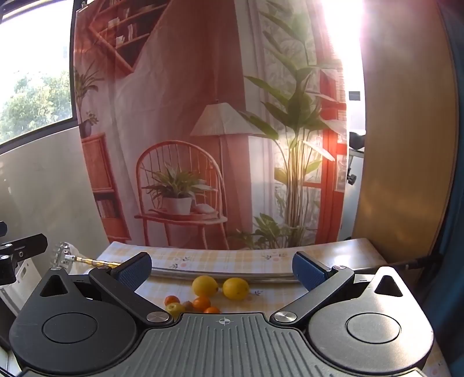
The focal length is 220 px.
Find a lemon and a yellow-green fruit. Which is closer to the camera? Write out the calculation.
Lemon: at (235, 288), depth ≈ 45.4 cm
Yellow-green fruit: at (174, 309), depth ≈ 40.9 cm
Depths: 40.9 < 45.4
Closer: yellow-green fruit
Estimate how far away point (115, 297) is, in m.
0.07
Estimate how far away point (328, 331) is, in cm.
4.8
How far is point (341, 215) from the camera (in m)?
0.80
